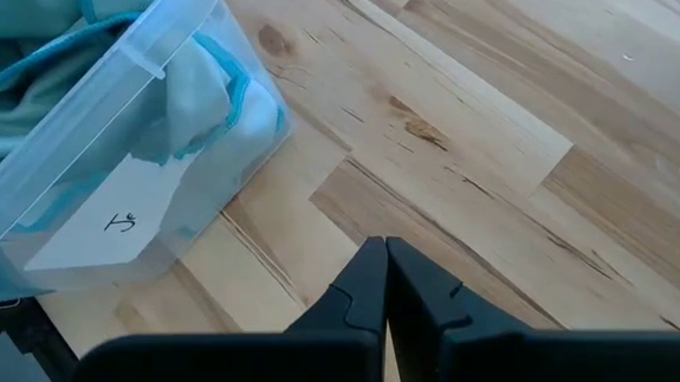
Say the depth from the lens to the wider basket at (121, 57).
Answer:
112 millimetres
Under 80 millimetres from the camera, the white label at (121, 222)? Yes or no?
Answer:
no
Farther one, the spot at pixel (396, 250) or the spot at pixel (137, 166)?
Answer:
the spot at pixel (137, 166)
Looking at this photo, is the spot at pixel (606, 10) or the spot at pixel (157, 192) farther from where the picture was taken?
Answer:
the spot at pixel (606, 10)
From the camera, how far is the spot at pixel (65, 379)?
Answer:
264 millimetres
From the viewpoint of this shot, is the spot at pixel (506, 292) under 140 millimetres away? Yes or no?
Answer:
no
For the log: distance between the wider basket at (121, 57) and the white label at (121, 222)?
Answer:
95 millimetres
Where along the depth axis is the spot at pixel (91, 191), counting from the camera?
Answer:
152 millimetres
